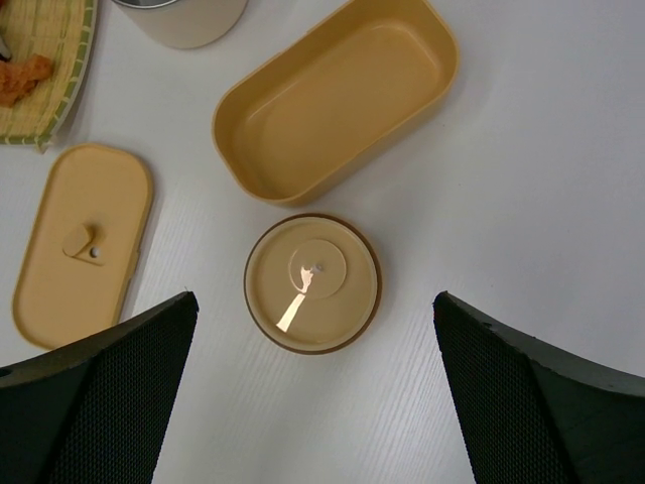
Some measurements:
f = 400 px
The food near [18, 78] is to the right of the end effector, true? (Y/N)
N
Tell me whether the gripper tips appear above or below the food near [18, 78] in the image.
Below
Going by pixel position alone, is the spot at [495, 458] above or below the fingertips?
Below
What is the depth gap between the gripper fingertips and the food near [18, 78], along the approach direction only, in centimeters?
Approx. 25.8 centimeters
